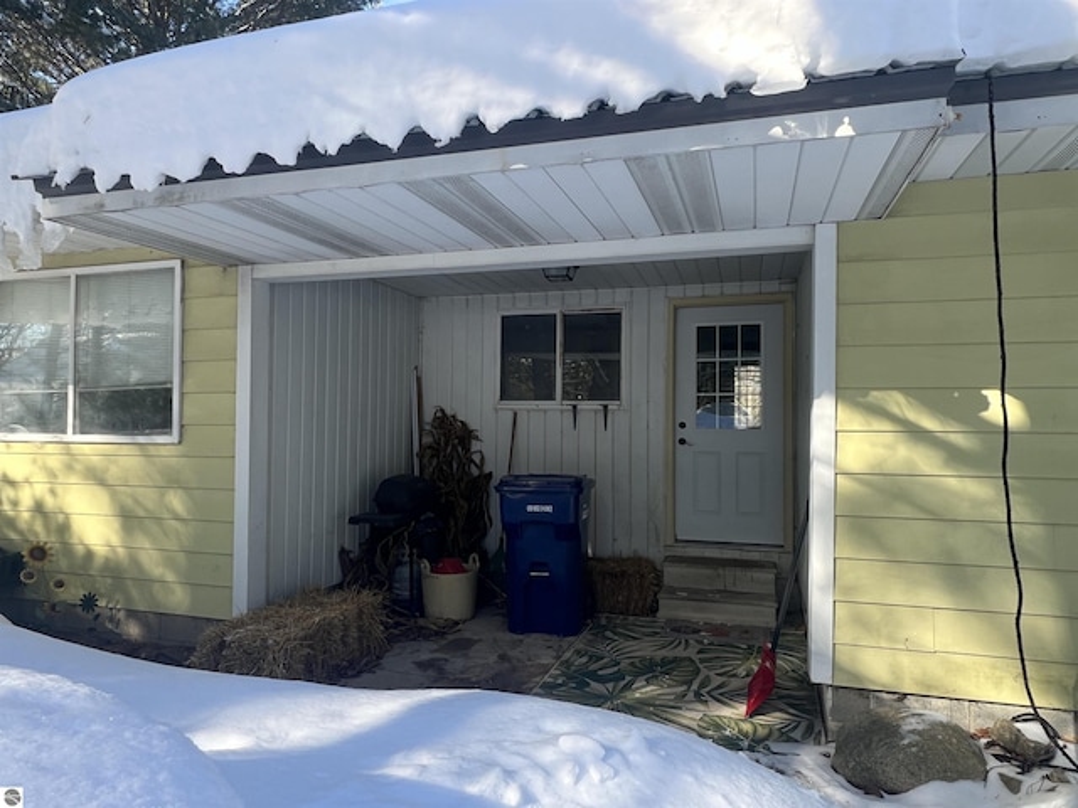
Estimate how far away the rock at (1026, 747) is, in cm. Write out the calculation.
Endpoints: (990, 727), (1052, 761)
Real span ≈ 28.3 cm
Span in the image = √((1052 − 990)² + (761 − 727)²) = 71 px
Focal length ≈ 730 px
Depth = focal length × real span / span in the image = 730 × 28.3 / 71 = 291.0 cm
